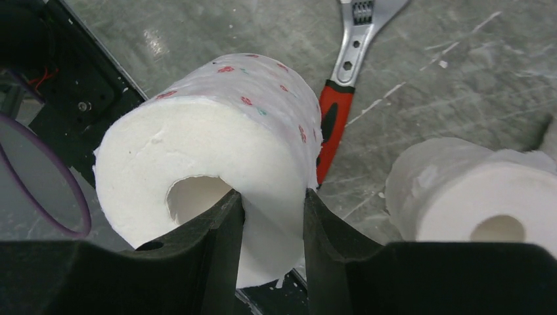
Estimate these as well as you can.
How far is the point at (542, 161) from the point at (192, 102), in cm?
It's about 23.4 cm.
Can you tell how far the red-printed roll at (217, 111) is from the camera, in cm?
The depth is 11.1 cm.
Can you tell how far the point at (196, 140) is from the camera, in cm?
Looks like 11.8 cm.
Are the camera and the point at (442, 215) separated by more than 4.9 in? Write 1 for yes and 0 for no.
1
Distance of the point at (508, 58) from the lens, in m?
0.263 m from the camera.
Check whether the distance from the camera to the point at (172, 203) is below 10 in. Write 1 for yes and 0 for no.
1
